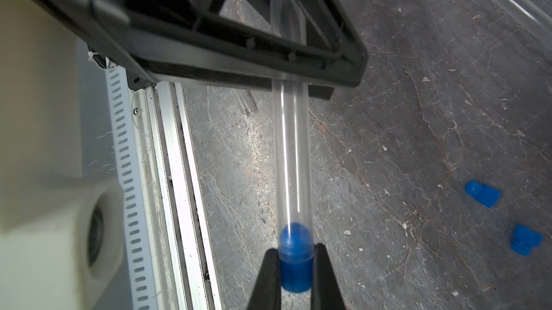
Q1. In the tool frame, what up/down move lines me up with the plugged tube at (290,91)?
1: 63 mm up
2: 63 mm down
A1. 1

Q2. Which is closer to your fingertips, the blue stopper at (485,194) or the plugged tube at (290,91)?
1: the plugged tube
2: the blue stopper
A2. 1

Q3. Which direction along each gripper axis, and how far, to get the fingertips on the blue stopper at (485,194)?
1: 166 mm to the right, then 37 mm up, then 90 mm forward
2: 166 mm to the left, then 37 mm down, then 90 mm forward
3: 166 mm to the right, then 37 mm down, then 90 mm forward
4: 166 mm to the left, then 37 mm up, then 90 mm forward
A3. 3

